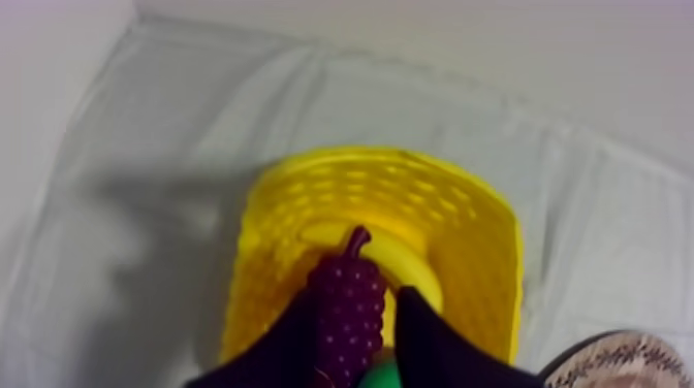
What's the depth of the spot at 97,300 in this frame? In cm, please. About 33.8 cm from the camera.
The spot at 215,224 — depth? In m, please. About 0.372 m from the camera.
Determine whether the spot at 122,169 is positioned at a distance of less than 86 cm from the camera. yes
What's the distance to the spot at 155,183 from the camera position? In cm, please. 38.1 cm from the camera.
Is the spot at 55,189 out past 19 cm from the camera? yes
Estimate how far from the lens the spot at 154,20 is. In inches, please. Depth: 17.5 in.
